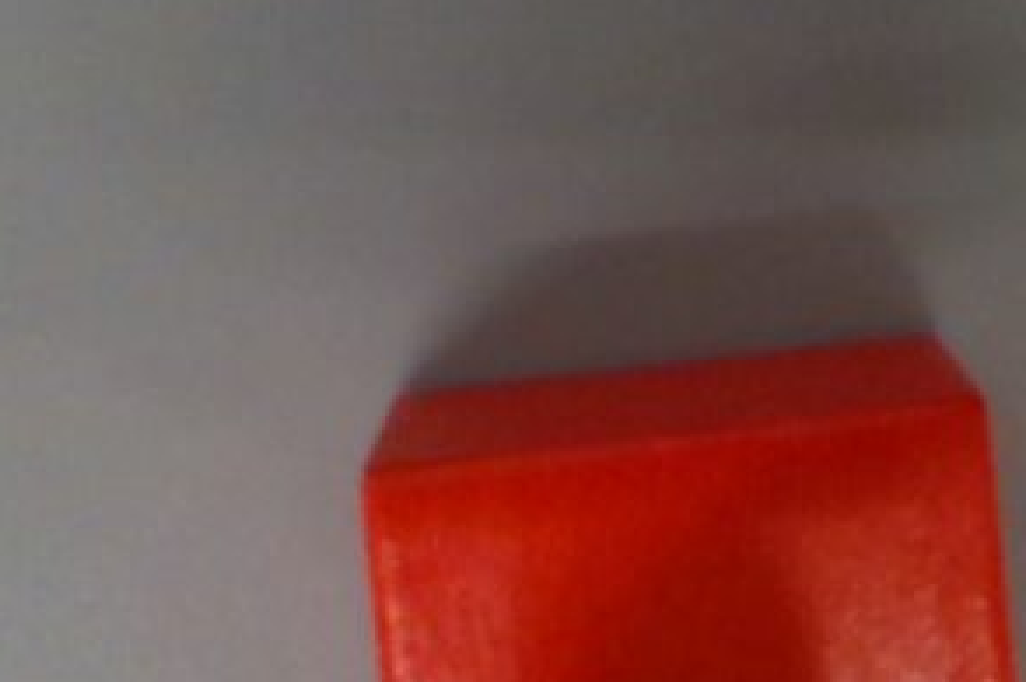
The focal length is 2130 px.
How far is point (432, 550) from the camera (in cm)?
15.1
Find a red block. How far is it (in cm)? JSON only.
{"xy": [751, 529], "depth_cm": 15.2}
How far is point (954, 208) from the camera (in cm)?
16.9
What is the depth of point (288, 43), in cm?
16.6
